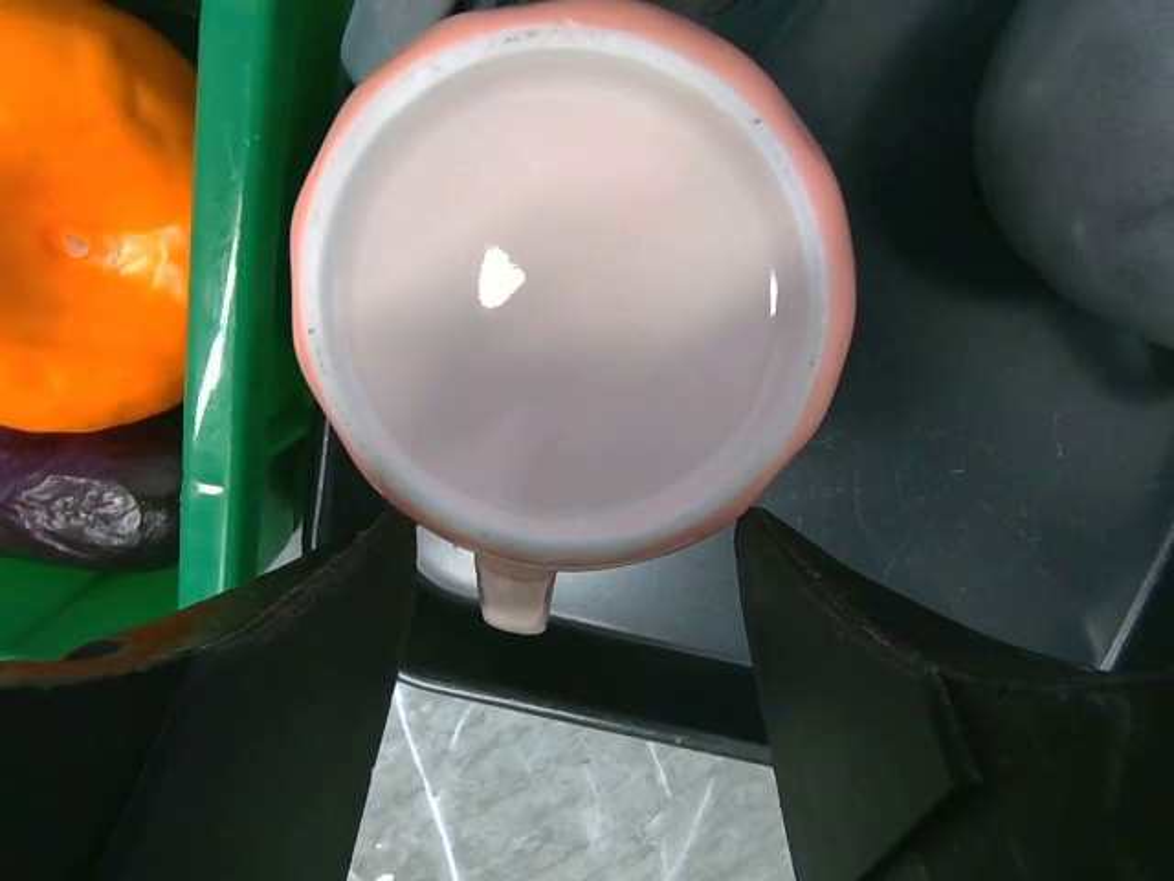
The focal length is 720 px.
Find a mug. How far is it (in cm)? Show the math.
Pixel: (573, 243)
Opposite edges: (404, 49), (737, 515)
Size in pixels = √((737 - 404)² + (515 - 49)²) = 573 px
True size ≈ 7.6 cm
Distance from the camera = focal length × true size / size in pixels = 720 × 7.6 / 573 = 9.5 cm
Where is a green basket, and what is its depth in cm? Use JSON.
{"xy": [270, 72], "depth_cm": 11.7}
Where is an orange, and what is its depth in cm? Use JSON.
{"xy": [96, 90], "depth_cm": 12.1}
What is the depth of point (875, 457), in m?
0.192
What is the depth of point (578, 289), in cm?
9.6
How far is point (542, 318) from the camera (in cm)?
9.7
